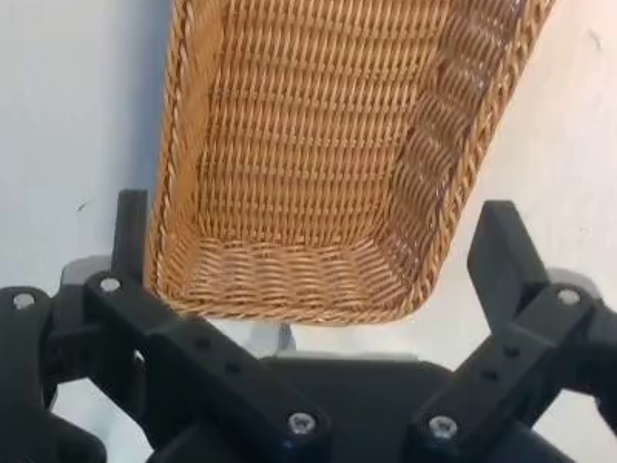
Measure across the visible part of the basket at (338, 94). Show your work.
Real size ≈ 18.7 cm
Edge pixels: (163, 124), (486, 147)
Apparent size = √((486 − 163)² + (147 − 124)²) = 324 px
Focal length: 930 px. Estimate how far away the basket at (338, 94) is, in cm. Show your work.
Distance from the camera = focal length × real size ÷ apparent size = 930 × 18.7 ÷ 324 = 53.7 cm
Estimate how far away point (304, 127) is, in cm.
59.1
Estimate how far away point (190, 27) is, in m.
0.491
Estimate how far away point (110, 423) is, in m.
0.826
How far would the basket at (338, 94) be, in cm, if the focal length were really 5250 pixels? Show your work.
Distance from the camera = focal length × real size ÷ apparent size = 5250 × 18.7 ÷ 324 = 303.0 cm
